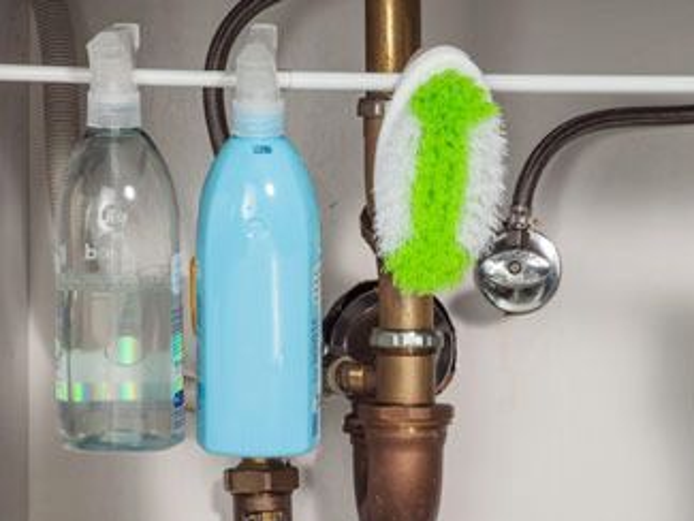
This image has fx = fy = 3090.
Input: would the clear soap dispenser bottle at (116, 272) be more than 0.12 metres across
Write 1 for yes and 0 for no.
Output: 0
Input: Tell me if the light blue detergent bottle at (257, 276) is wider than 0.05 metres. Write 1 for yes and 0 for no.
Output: 1
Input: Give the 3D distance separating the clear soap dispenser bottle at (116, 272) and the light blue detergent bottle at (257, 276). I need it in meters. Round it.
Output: 0.1 metres
